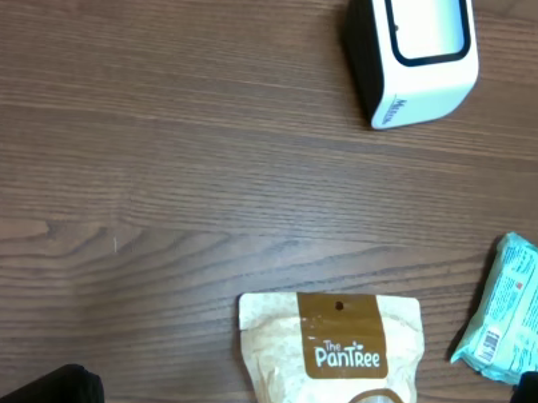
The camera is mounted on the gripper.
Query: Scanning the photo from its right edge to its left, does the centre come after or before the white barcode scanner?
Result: after
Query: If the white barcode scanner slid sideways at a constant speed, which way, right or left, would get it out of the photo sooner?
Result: right
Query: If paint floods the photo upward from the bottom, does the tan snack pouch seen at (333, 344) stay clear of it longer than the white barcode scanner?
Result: no
